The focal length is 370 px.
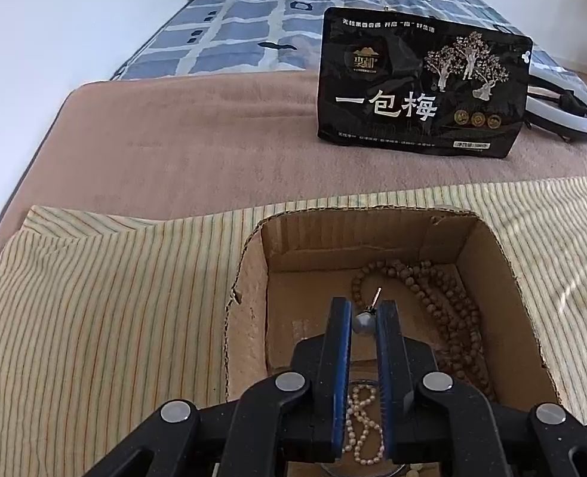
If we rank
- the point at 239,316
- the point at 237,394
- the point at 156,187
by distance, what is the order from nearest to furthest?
the point at 237,394
the point at 239,316
the point at 156,187

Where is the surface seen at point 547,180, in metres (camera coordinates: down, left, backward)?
(-0.066, -0.296, -0.354)

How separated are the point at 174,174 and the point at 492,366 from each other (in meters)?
0.347

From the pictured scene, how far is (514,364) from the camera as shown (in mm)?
197

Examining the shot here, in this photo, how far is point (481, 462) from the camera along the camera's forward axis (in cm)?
5.0

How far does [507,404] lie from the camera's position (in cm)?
19.8

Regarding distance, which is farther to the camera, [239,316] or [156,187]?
[156,187]

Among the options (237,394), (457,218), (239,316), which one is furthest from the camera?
(457,218)

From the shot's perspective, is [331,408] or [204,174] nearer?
[331,408]

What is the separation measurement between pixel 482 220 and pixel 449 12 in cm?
98.6

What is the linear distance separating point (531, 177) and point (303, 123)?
28.7cm

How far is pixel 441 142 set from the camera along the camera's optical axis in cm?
38.0

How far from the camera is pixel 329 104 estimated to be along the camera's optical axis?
0.371m

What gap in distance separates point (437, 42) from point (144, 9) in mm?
685

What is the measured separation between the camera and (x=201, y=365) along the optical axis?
0.245 m

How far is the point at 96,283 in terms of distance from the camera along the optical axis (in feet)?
0.939

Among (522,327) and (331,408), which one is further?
(522,327)

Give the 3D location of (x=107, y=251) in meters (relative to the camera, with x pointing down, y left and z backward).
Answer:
(0.013, 0.171, -0.307)

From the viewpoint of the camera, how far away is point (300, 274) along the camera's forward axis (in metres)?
0.287

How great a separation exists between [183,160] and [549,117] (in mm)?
484

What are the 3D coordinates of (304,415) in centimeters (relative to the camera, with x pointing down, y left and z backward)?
(3.9, -0.1, -7.5)

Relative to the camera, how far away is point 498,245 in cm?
22.3

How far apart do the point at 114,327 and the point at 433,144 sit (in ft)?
1.209
